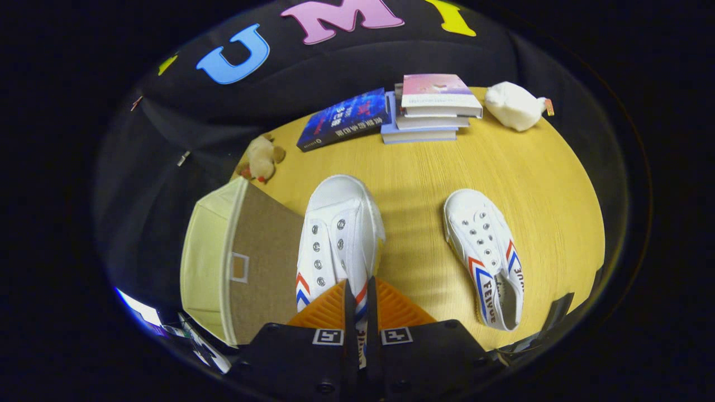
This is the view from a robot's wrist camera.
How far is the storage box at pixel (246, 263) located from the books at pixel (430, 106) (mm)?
Approx. 422 mm
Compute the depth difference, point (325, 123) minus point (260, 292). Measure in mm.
Approx. 252 mm
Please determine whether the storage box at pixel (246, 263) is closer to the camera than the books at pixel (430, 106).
Yes
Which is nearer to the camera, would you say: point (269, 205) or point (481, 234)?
Point (481, 234)
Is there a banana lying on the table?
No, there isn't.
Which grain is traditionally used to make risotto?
Short-grain rice, such as arborio
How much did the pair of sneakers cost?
Can't tell from the photo.
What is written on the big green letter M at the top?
The letter M is pink, not green, and no writing is visible on it.
